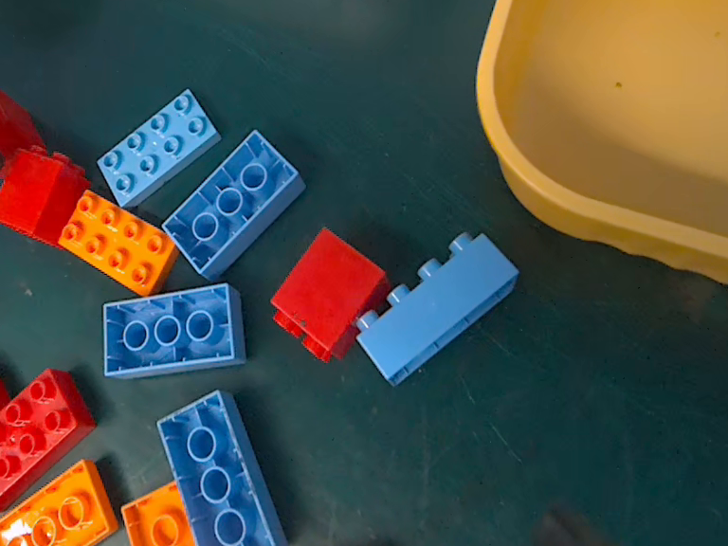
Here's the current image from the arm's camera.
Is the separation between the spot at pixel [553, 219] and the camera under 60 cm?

yes

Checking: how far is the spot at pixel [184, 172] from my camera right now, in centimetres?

33.3 cm

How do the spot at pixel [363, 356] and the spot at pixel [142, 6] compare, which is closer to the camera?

the spot at pixel [363, 356]

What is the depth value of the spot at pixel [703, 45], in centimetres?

31.8 cm

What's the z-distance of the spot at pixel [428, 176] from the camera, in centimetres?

31.9 cm

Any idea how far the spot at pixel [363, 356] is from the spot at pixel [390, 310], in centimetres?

3.7 cm

